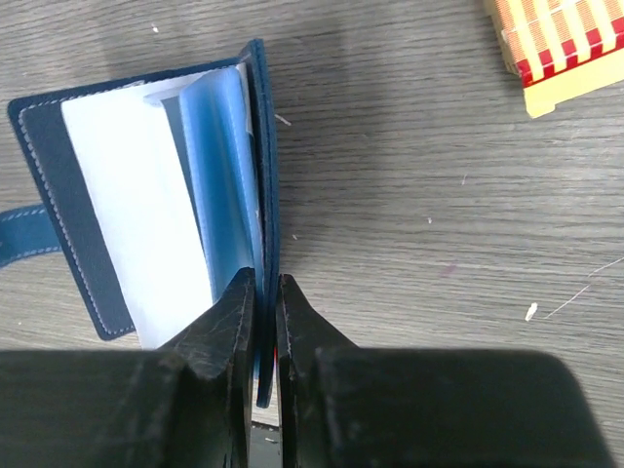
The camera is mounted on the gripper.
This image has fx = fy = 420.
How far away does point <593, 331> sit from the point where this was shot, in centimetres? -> 17.0 cm
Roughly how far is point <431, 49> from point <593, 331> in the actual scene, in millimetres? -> 123 mm
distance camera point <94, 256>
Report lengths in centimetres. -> 15.6 cm
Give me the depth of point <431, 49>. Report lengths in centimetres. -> 14.2 cm
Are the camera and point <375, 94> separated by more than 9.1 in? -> no
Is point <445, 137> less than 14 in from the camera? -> yes
